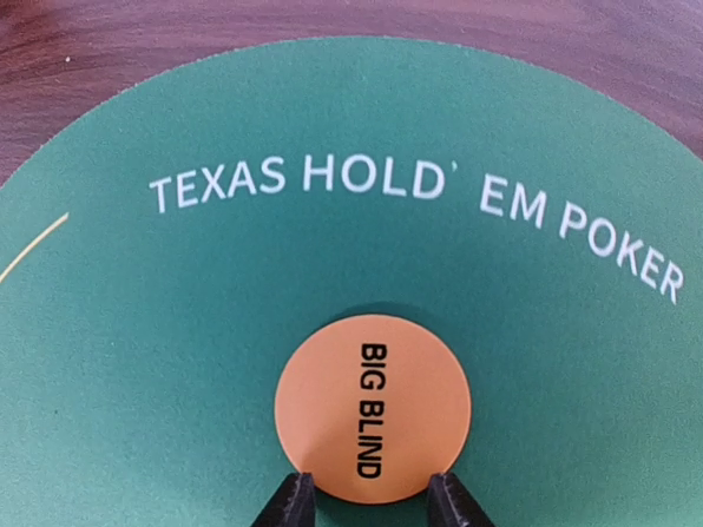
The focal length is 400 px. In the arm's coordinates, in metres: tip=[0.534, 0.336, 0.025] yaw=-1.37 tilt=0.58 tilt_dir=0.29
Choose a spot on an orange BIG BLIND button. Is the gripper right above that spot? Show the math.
Orange BIG BLIND button: at (373, 400)
Where the gripper would land: (370, 494)
Error right in the picture ~ 0.001 m
Error up in the picture ~ 0.025 m
Picture right, in the arm's axes = (cos(yaw), sin(yaw)) = (cos(-1.37), sin(-1.37)) = (0.199, -0.980)
Picture up, in the arm's axes = (-sin(yaw), cos(yaw)) = (0.980, 0.199)
Move = error right * picture right + error up * picture up = 0.001 * (0.199, -0.980) + 0.025 * (0.980, 0.199) = (0.025, 0.004) m
Goal = tip + move = (0.534, 0.336) + (0.025, 0.004) = (0.559, 0.340) m
Length of the move = sqrt(0.025**2 + 0.004**2) = 0.025 m
Lined up (within 0.02 m)? 0.025 >= 0.02, so no
